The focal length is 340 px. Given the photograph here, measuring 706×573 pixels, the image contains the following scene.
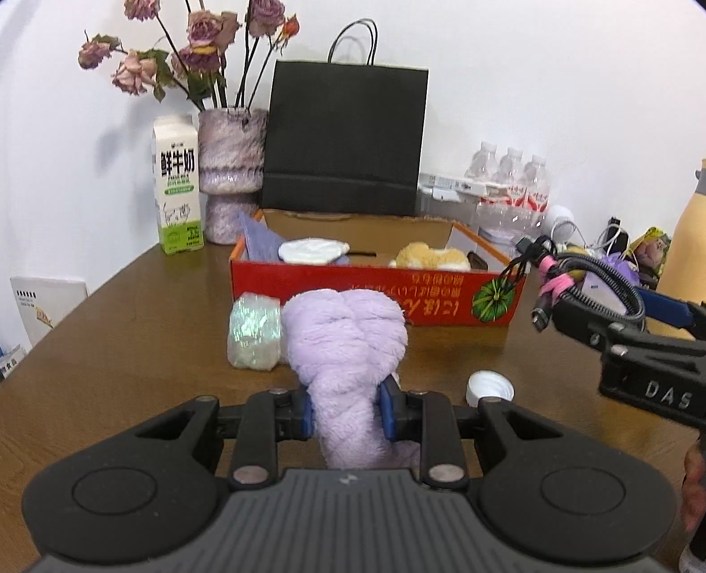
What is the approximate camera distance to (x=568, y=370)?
30.1 centimetres

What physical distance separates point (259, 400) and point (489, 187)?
50.3 cm

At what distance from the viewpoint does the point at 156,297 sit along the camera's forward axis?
37.0 cm

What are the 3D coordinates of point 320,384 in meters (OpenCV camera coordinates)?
(-0.012, 0.035, 0.116)

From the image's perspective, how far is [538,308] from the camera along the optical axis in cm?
16.8

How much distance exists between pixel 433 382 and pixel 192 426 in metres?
0.240

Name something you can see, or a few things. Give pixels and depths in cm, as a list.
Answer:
- table (127, 337): 28.9 cm
- fluffy lilac cloth (349, 337): 12.9 cm
- black paper bag (347, 140): 49.8 cm
- white bottle cap (489, 387): 24.9 cm

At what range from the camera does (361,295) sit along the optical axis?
0.152 m

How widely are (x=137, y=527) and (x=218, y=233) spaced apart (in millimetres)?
568

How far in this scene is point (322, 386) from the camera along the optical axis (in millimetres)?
116

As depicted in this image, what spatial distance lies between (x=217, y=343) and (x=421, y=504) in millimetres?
289

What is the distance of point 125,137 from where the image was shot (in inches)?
22.01

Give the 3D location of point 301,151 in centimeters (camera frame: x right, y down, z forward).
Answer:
(-8.3, -21.8, 50.4)

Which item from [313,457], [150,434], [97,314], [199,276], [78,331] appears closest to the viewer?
[150,434]

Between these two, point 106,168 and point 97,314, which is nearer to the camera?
point 97,314

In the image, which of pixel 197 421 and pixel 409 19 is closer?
pixel 197 421

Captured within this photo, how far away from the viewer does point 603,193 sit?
62.8 cm

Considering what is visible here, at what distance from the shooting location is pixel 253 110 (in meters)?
0.474
